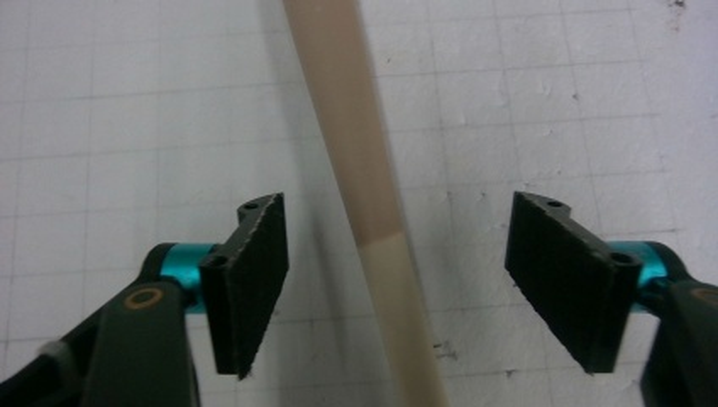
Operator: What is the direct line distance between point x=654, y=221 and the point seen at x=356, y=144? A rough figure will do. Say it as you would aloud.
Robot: Ten centimetres.
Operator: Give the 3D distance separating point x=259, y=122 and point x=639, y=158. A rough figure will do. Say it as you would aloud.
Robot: Thirteen centimetres.
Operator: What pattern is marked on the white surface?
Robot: A grid of thin lines
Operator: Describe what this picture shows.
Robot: A long, thin tan and cream strip stretches across a white surface between the two black jaws of an open gripper.
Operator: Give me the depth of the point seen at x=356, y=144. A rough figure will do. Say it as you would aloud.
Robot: Twelve centimetres.
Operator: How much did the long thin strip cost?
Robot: The photo can't show what the strip cost, so I can't tell.
